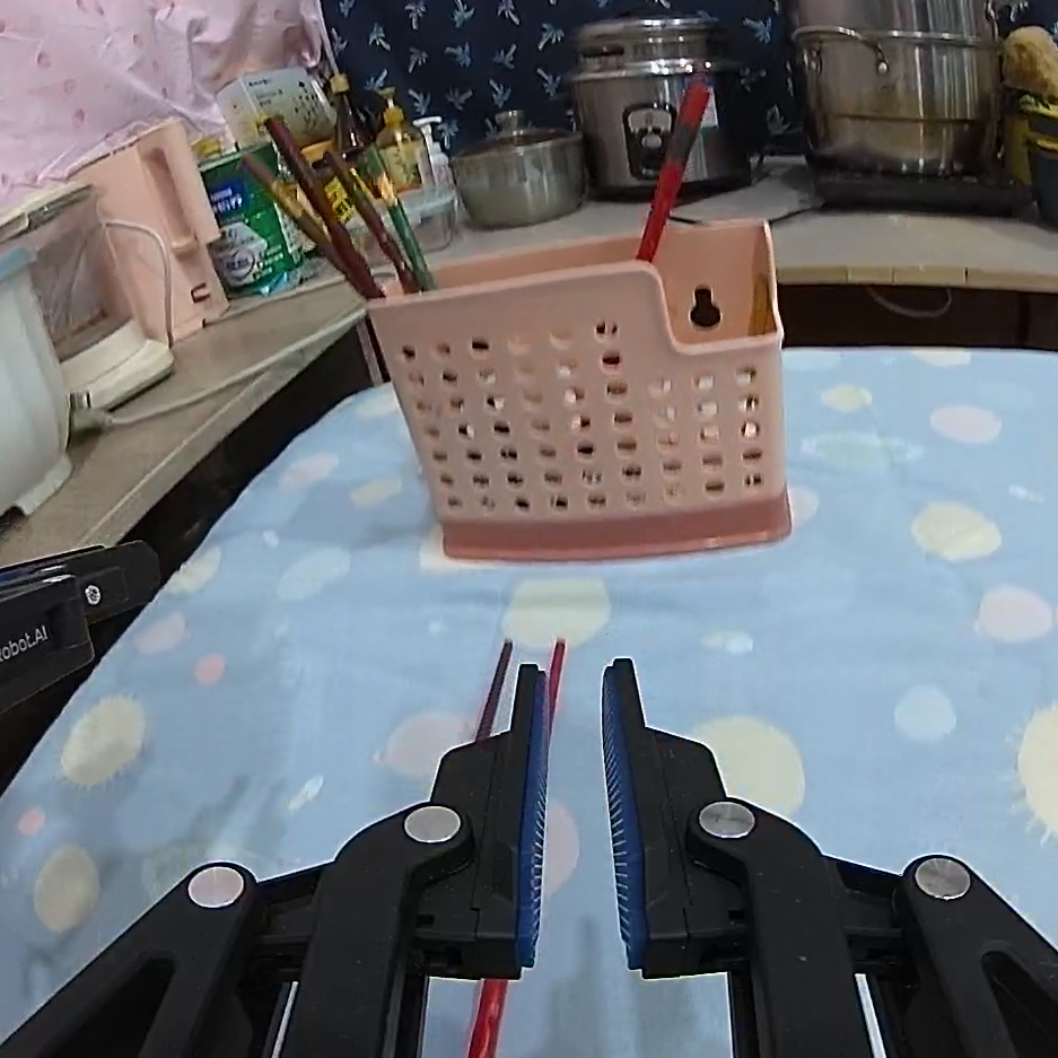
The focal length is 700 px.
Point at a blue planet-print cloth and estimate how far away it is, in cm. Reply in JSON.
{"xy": [1021, 640], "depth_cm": 24.9}
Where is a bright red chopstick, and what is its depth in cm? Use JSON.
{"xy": [482, 1048], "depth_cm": 16.8}
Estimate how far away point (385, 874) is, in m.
0.067
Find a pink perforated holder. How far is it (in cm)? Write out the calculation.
Position in the image: (588, 401)
Opposite edges: (405, 421), (781, 376)
Span in pixels = √((781 − 405)² + (421 − 376)²) = 379 px
Physical span ≈ 17.9 cm
Depth = focal length × physical span ÷ span in pixels = 700 × 17.9 ÷ 379 = 33.1 cm
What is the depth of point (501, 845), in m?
0.077
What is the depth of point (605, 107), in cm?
81.3
